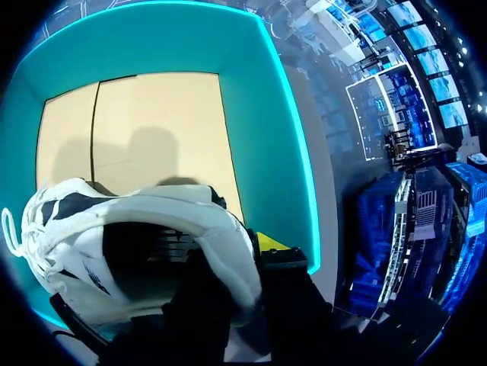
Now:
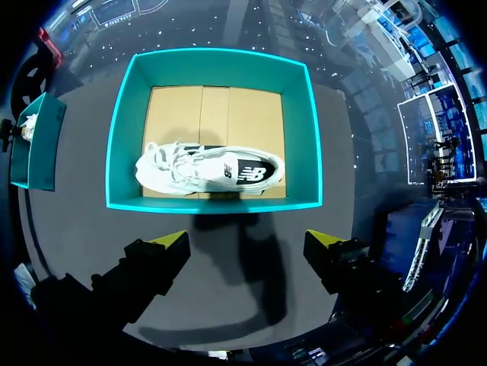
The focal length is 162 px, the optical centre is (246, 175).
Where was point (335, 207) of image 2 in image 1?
hidden
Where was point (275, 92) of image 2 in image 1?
[208, 73]
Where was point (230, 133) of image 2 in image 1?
[138, 152]
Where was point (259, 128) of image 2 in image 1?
[185, 133]
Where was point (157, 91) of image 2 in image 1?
[49, 106]
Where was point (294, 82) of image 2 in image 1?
[239, 49]
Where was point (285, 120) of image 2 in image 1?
[229, 113]
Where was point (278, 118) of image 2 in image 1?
[218, 111]
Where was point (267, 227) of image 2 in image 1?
hidden
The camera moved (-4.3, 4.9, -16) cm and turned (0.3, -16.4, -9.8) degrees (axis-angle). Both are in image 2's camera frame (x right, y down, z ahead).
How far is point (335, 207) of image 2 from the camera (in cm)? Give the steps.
Same point in image 1: hidden, so can't triangulate
Depth by eye ≈ 43.5 cm
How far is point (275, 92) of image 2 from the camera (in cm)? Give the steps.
Same point in image 1: (208, 73)
Lens distortion: too large to triangulate
Depth by eye ≈ 40.2 cm
